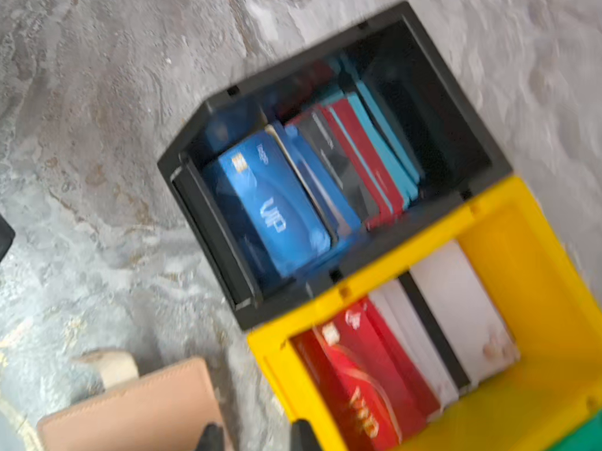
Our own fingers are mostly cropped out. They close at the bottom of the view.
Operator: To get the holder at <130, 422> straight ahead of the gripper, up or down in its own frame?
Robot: Down.
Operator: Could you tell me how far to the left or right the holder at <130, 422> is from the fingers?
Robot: 8.2 cm to the left.
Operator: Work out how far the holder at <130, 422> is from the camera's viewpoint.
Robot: 23.9 cm.
